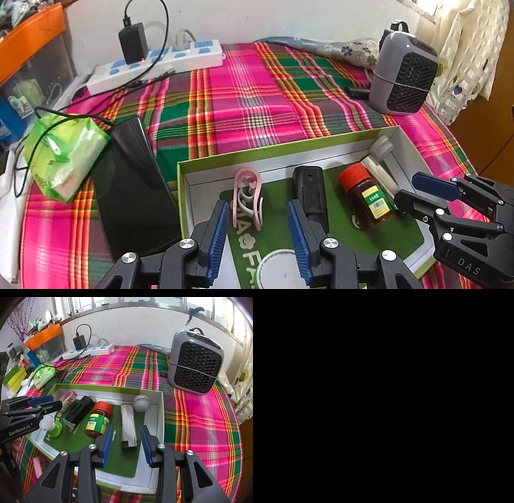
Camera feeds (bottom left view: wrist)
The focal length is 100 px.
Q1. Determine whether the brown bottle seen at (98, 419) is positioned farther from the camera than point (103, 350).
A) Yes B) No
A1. B

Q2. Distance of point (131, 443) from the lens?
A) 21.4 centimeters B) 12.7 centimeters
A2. B

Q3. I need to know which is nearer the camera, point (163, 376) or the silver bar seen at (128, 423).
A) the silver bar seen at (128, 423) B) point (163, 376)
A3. A

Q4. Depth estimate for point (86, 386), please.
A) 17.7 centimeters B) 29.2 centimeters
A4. A

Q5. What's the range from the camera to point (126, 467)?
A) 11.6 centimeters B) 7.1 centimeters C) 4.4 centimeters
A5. A

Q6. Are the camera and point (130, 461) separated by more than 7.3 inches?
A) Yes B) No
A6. B

